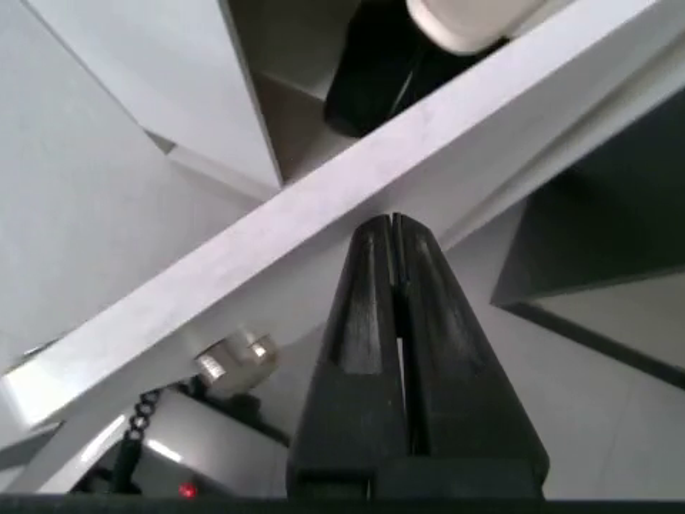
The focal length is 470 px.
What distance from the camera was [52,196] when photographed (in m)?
0.936

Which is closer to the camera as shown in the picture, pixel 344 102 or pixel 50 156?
pixel 344 102

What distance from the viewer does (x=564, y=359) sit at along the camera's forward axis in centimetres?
88.8

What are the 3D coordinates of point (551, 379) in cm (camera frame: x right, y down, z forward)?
(40.1, 23.5, 88.0)

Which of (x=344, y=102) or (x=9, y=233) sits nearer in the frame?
(x=344, y=102)

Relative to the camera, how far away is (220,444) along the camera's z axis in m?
0.863

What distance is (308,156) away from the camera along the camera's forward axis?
790mm

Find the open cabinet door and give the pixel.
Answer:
(376, 150)

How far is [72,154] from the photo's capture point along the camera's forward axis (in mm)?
949

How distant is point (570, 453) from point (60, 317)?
39.91 inches

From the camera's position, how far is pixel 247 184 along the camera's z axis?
909 mm

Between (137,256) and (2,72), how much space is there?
0.495 m

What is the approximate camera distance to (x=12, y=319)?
92.7 centimetres

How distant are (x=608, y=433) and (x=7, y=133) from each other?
133.0cm

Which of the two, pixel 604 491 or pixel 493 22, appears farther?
pixel 604 491

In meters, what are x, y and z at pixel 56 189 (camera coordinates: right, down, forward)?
(-0.570, -0.135, 0.938)

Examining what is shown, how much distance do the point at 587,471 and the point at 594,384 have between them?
16.2cm

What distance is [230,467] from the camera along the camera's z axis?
85.5 centimetres
